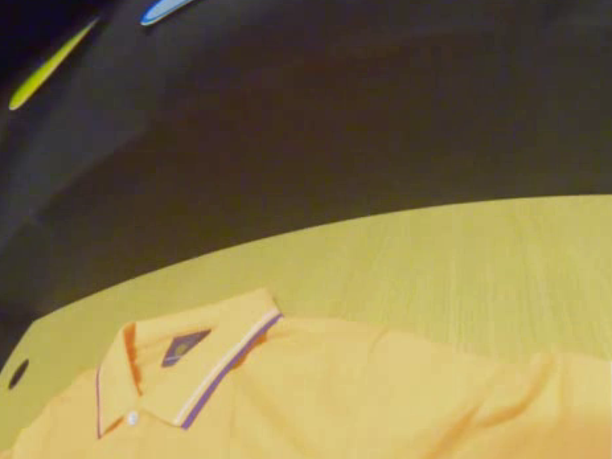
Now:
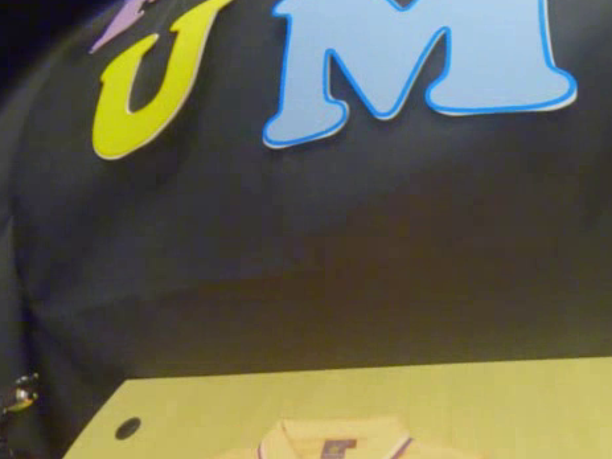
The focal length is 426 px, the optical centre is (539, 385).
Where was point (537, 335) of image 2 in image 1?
[487, 165]
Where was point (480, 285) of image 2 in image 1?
[396, 96]
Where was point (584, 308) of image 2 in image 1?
[556, 123]
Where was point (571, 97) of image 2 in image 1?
out of view
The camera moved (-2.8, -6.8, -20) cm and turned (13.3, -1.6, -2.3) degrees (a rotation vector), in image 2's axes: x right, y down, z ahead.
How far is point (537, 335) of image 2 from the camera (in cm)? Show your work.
In image 1: (487, 165)
Lens distortion: too large to triangulate
Estimated depth ~ 58.8 cm
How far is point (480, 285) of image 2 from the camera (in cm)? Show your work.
In image 1: (396, 96)
Lens distortion: too large to triangulate
Estimated depth ~ 52.6 cm
